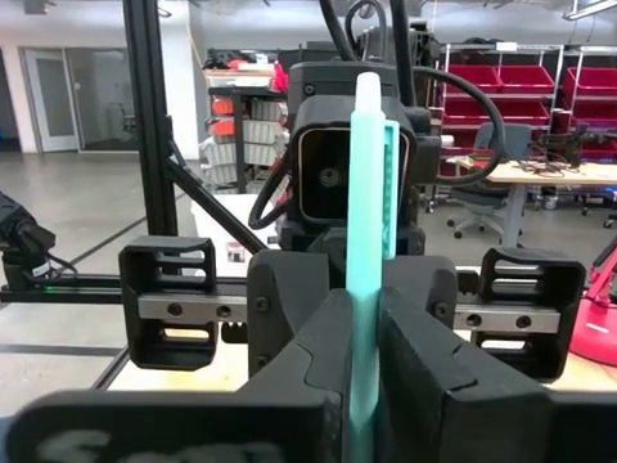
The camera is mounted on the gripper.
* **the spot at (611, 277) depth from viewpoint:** 555 mm
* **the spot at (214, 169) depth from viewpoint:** 2595 mm
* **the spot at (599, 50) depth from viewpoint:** 4073 mm
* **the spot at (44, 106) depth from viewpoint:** 5253 mm
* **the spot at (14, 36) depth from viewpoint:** 4938 mm
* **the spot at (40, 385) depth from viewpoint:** 1737 mm
